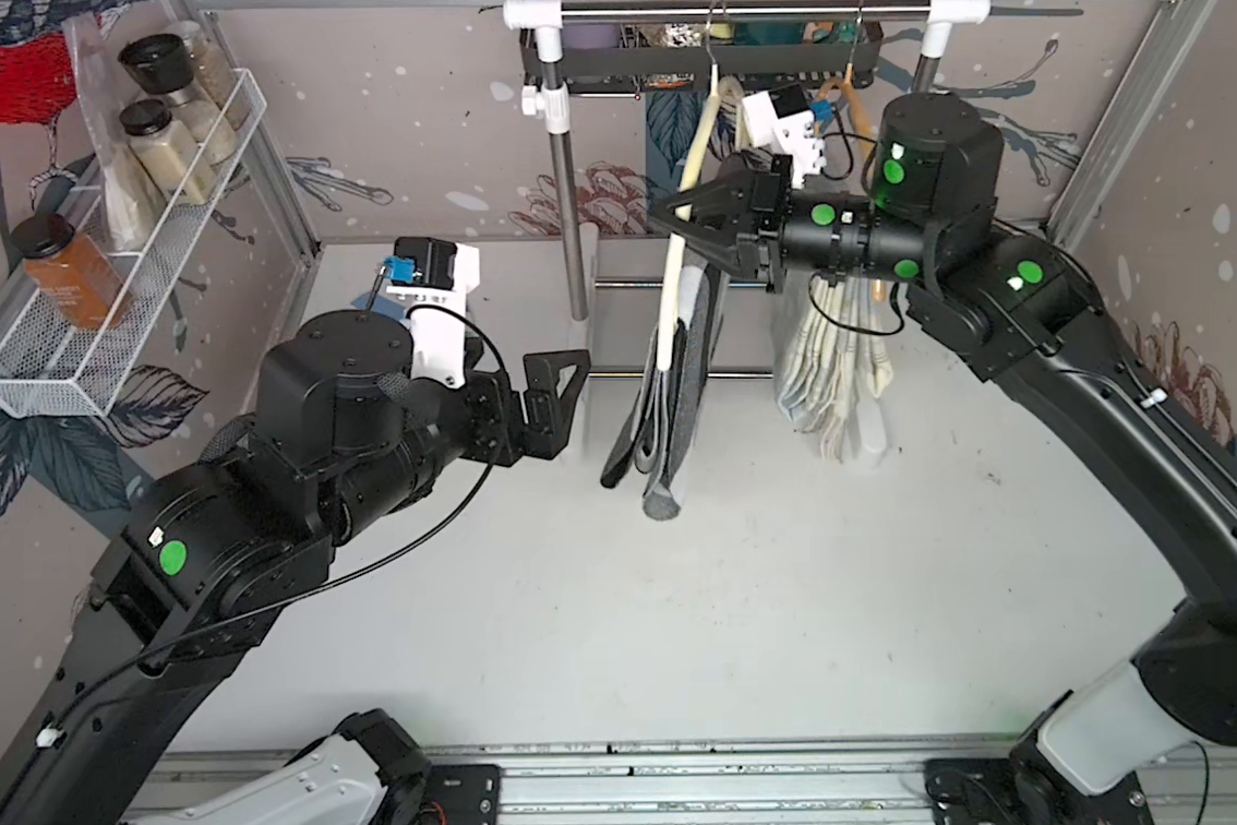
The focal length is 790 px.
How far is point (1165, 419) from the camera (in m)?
0.444
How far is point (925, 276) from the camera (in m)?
0.490
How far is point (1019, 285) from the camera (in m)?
0.473
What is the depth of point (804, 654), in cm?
83.6
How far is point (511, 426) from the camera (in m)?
0.495
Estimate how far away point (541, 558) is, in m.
0.931
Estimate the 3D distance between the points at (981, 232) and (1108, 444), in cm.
14.5
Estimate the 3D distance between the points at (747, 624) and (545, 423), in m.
0.474
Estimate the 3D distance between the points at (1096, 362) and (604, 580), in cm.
60.7
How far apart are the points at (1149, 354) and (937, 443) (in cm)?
33.8
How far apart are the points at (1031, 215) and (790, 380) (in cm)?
71.1
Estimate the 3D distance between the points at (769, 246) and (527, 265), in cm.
53.0
